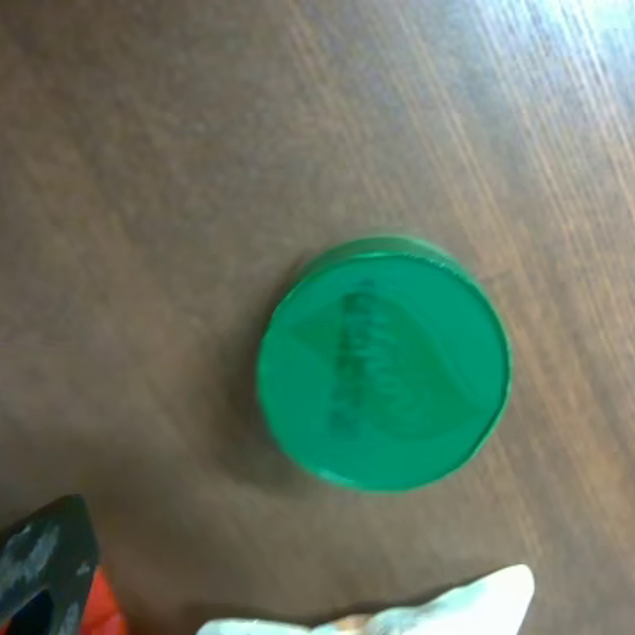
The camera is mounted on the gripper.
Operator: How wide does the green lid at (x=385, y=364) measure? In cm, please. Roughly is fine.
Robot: Maybe 6 cm.
